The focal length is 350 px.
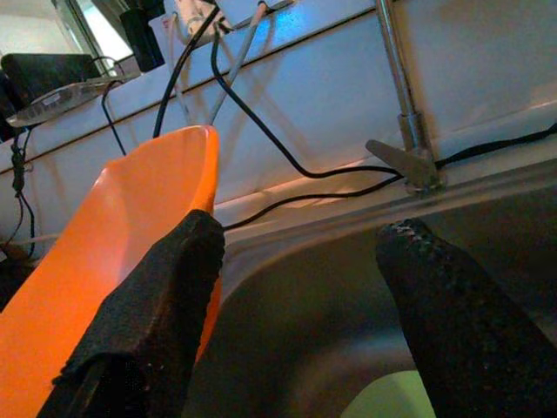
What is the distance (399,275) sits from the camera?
0.087 meters

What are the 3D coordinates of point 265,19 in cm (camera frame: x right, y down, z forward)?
(-1.4, -20.5, 38.1)

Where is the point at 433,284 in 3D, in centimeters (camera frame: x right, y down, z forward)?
(3.3, 1.7, 7.2)

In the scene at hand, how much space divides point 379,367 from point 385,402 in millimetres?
45

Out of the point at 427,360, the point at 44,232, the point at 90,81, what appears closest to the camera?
the point at 427,360

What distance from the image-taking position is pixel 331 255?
39.4 cm

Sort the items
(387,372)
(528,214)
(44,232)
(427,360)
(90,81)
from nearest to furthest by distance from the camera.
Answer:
(427,360) < (528,214) < (387,372) < (90,81) < (44,232)

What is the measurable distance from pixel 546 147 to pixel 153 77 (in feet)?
1.502

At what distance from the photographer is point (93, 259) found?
258mm

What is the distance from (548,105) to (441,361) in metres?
0.434

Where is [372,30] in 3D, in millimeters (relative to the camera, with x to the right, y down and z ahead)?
(102, -189, 372)

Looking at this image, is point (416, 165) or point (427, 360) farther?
point (416, 165)

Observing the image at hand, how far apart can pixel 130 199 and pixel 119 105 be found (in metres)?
0.265

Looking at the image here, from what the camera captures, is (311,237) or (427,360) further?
(311,237)

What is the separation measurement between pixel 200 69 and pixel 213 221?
36.7 cm

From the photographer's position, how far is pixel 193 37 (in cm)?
41.8

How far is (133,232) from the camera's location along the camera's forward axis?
252 millimetres

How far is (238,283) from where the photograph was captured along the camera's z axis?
14.80 inches

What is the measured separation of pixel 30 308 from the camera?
23.2 cm

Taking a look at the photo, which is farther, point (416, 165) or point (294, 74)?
point (294, 74)

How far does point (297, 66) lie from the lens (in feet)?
1.332

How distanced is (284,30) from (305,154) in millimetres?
148

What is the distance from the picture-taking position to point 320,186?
463 mm
